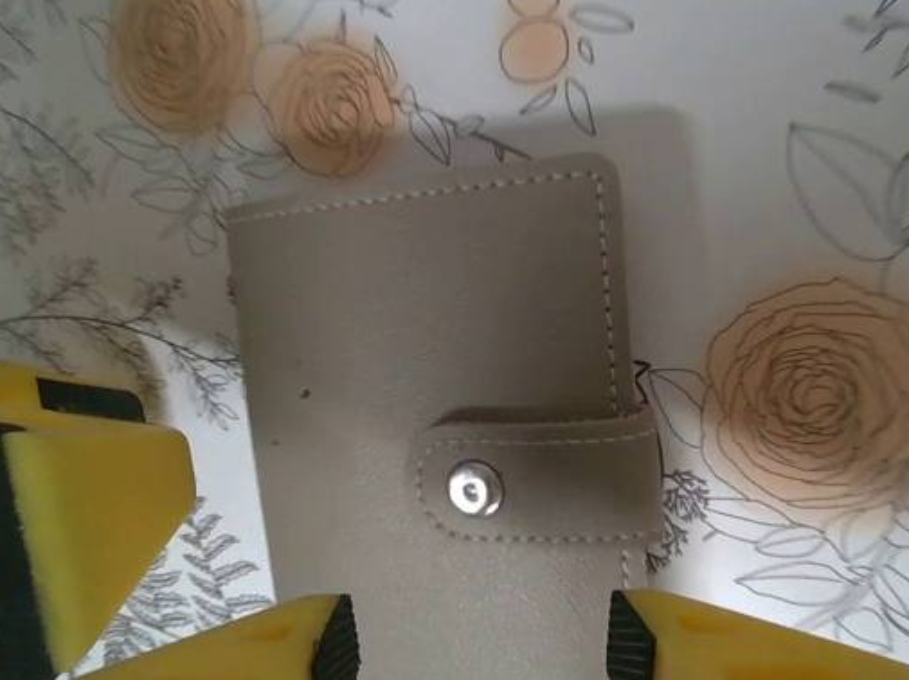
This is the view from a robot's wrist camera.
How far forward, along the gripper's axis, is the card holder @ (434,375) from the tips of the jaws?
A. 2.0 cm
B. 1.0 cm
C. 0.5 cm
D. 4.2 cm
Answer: D
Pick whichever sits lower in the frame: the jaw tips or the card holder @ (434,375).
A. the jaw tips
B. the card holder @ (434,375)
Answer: A
